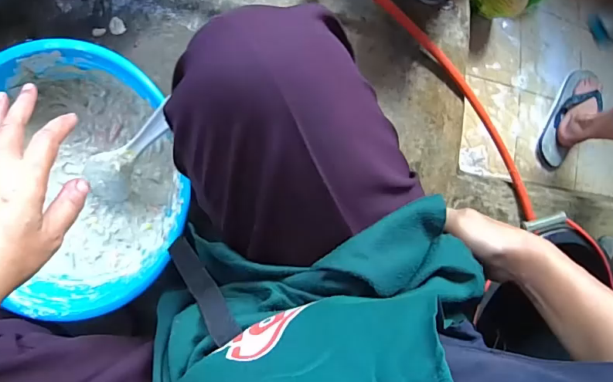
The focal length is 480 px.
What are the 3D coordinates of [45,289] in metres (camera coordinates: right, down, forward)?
(-0.286, 0.113, 0.464)

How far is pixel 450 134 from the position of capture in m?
0.81

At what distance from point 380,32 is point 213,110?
54.2 centimetres

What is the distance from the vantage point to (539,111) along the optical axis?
38.10 inches

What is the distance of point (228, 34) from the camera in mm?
288

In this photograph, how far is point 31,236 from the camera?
263mm

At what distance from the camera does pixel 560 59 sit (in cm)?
98.3

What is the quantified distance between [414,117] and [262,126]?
0.54 m

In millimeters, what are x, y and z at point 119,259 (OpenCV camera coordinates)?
(-216, 82, 522)

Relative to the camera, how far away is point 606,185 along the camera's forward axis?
1038mm

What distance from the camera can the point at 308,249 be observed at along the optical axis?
1.147 feet

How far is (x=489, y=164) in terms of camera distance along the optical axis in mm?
929

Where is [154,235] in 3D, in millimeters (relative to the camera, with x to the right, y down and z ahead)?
(-177, 52, 535)

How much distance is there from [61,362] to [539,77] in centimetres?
104.6

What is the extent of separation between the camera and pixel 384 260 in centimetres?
34.2
